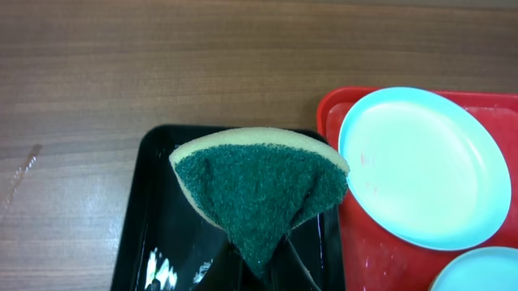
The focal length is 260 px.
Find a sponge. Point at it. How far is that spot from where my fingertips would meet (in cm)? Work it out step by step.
Where the fingertips would meet: at (256, 238), depth ≈ 9.5 cm
Sponge: at (261, 176), depth ≈ 7.5 cm
Forward = object depth − fingertip depth = 7.5 − 9.5 = -2.0 cm
Right of the fingertips ≈ 0.2 cm
Down from the fingertips ≈ -2.5 cm
Distance = √(forward² + right² + down²) = √((-2.0)² + 0.2² + (-2.5)²) = 3.2 cm
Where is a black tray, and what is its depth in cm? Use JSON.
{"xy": [164, 225], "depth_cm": 25.6}
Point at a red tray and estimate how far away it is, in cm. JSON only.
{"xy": [389, 265], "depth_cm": 25.6}
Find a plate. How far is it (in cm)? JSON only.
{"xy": [429, 178], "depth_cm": 29.4}
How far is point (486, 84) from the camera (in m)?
0.358
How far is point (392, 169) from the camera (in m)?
0.296
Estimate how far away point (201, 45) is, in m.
0.357
